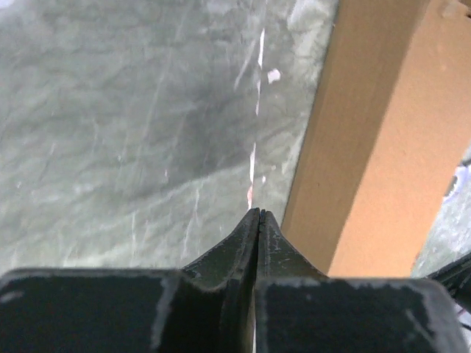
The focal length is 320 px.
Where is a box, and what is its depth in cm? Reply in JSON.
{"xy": [418, 54], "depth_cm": 13.9}
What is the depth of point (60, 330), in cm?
3.0
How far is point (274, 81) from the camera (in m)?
0.166
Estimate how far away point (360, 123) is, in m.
0.157
